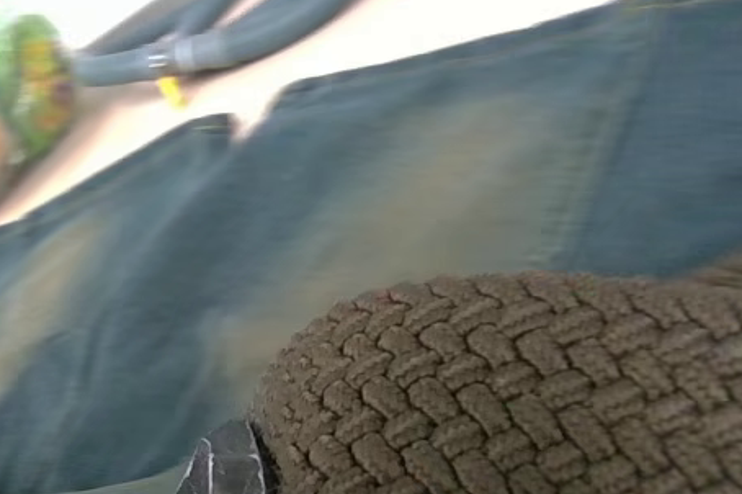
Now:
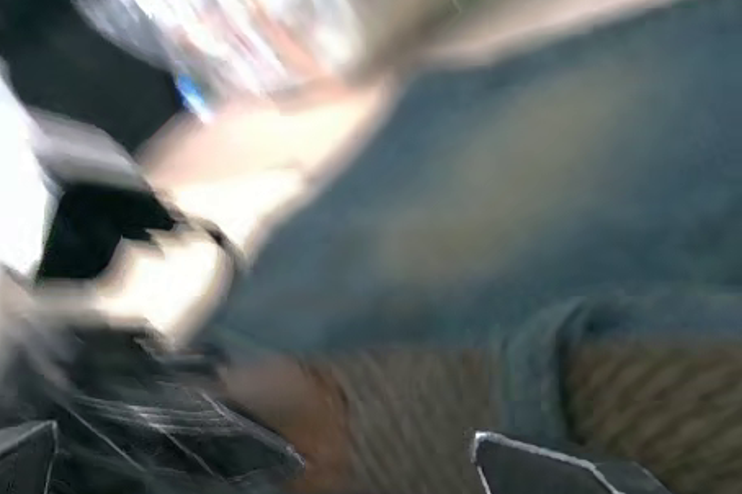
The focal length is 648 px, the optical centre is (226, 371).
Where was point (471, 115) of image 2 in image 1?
[11, 270]
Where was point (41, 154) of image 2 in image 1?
out of view
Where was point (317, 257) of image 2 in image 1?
out of view
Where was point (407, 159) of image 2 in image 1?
out of view
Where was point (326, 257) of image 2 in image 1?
out of view
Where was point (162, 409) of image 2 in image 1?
out of view
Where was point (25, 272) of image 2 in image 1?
out of view
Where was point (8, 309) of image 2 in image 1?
out of view
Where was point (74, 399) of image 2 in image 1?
out of view
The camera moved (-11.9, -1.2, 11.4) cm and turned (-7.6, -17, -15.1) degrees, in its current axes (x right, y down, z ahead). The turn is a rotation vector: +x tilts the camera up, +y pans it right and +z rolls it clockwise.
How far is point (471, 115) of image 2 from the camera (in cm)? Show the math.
In image 1: (11, 270)
Lens distortion: small
Corrected for the turn = (11, 270) rotated by (7.6, 17, 15.1) degrees = (249, 159)
Disparity in x = 249 - 471 = -222 px
Pixels from centre = 249 - 226 = 23 px
Depth = (focal length * move right - pixels from centre * move ahead) / disparity = (648 * (-11.9) - 23 * 11.4) / (-222) = (-7711.2 - 262.2) / (-222) = -7973.4 / (-222) = 35.9 cm
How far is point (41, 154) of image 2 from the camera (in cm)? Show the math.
In image 1: out of view, so can't triangulate
Estimated depth ≈ 17.9 cm
